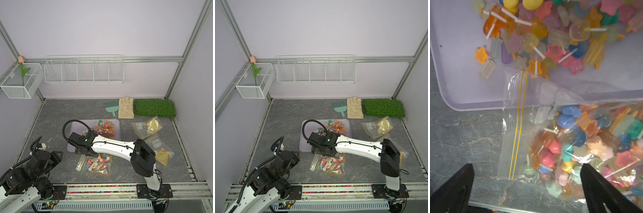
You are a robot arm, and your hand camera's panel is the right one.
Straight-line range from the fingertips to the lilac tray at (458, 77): 0.181 meters.
